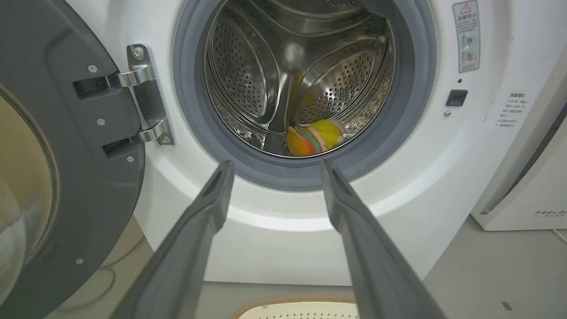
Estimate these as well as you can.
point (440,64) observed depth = 10 inches
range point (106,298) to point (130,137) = 20 inches
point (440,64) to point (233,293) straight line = 24 inches
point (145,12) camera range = 10 inches
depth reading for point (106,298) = 20 inches
